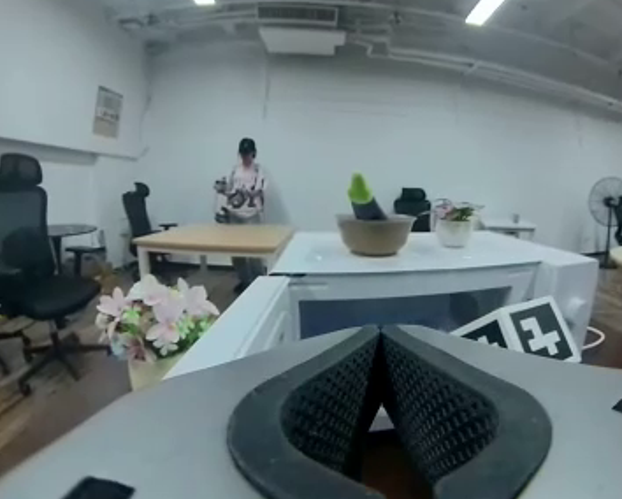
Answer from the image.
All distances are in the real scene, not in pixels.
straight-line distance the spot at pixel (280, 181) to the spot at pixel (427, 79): 2.49 m
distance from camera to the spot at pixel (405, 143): 3.15 m
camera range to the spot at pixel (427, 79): 2.90 m
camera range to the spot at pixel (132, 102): 3.15 m
